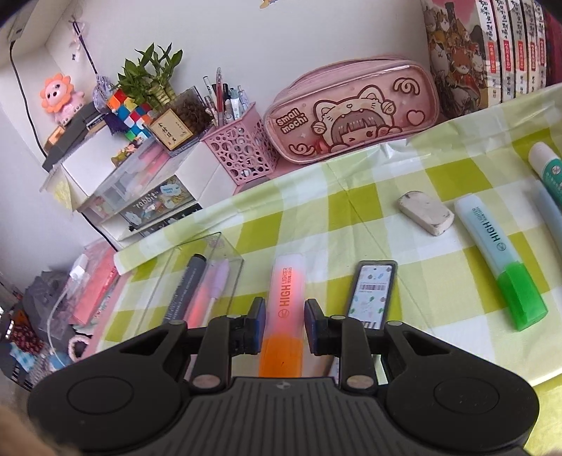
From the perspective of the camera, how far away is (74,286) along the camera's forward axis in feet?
1.708

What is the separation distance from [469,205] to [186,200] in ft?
1.021

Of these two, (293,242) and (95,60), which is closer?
(293,242)

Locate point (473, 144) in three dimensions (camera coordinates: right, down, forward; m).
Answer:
(0.193, -0.100, 0.198)

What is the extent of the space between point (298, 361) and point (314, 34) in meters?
0.378

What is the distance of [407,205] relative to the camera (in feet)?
0.651

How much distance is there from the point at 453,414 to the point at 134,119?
1.528 ft

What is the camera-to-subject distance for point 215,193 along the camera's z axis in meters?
0.356

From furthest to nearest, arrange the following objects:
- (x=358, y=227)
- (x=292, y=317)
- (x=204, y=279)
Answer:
(x=204, y=279), (x=358, y=227), (x=292, y=317)

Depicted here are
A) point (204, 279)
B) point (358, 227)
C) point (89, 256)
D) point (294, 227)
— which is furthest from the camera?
point (89, 256)

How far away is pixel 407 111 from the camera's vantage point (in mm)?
257

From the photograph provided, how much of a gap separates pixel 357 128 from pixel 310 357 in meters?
0.255

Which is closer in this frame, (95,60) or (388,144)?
(388,144)

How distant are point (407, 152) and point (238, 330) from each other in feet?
0.809

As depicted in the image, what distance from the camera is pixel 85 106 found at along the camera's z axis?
1.006 feet

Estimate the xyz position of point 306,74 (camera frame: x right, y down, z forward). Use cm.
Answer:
(3.2, -22.7, 29.7)

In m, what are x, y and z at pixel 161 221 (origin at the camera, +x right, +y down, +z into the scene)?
(-0.177, -0.033, 0.355)

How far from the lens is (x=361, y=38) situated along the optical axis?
0.866ft

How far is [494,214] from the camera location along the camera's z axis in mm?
157

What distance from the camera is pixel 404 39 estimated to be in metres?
0.248

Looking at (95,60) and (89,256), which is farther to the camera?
(89,256)

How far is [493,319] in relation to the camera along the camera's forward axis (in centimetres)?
11.5

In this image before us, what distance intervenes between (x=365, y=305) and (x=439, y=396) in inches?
4.80
